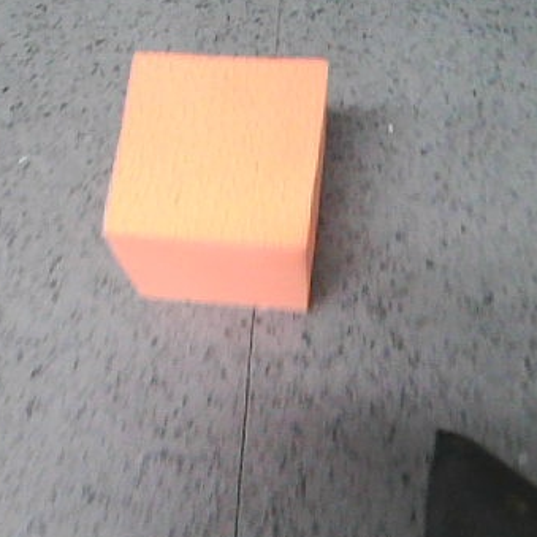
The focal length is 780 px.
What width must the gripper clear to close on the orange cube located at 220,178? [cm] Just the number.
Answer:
6.1
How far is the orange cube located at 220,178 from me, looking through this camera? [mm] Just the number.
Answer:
227
